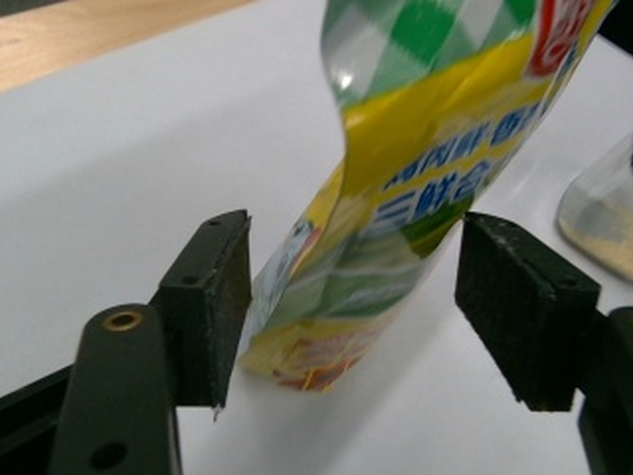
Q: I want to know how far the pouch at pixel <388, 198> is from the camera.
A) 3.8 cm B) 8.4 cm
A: B) 8.4 cm
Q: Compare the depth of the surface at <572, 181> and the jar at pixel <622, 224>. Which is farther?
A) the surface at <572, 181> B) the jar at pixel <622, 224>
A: A) the surface at <572, 181>
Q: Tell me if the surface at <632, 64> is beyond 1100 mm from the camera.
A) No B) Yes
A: A) No
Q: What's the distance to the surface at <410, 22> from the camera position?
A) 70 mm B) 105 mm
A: A) 70 mm
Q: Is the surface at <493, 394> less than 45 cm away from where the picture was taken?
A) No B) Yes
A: B) Yes
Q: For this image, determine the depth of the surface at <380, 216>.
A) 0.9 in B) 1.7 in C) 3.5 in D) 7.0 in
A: C) 3.5 in
